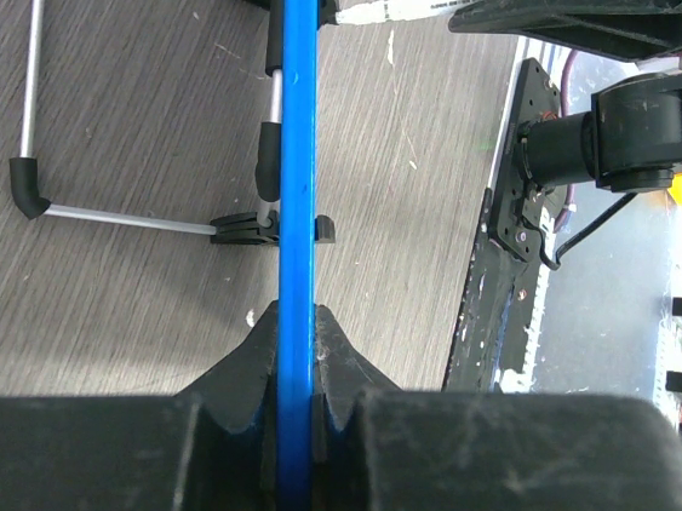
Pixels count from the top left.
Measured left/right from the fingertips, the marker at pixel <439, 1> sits 2.2 in to the right.
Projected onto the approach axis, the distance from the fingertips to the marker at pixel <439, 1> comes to 4.9 in.
